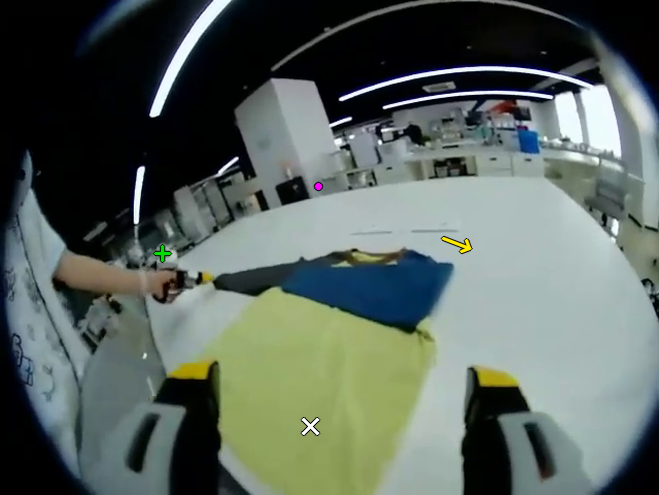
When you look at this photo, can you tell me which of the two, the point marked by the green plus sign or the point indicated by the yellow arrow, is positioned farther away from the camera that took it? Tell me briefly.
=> The point marked by the green plus sign.
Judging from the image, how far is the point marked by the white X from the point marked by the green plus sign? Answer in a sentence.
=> My estimate is 58.0 centimetres.
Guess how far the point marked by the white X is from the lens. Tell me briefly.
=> Roughly 18.4 centimetres from the viewpoint.
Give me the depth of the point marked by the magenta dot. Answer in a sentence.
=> It's about 287.8 centimetres away.
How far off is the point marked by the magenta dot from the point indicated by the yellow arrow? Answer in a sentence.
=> I get 278.6 centimetres.
